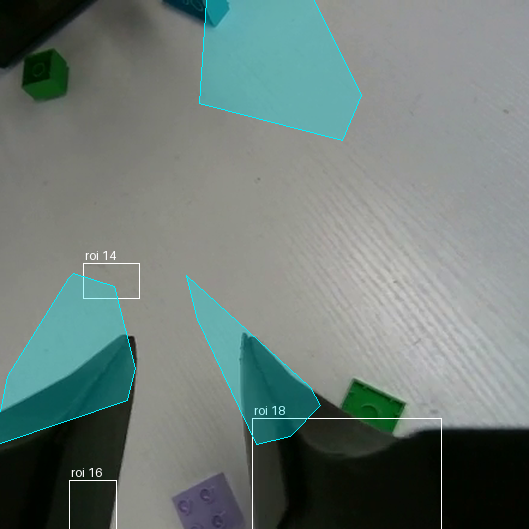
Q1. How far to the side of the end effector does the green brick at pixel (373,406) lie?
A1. 10.1 cm right

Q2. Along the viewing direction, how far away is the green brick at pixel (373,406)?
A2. approx. 26.9 cm

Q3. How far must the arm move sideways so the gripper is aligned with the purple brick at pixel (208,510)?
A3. 0.6 cm right

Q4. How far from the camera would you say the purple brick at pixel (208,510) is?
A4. approx. 27.9 cm

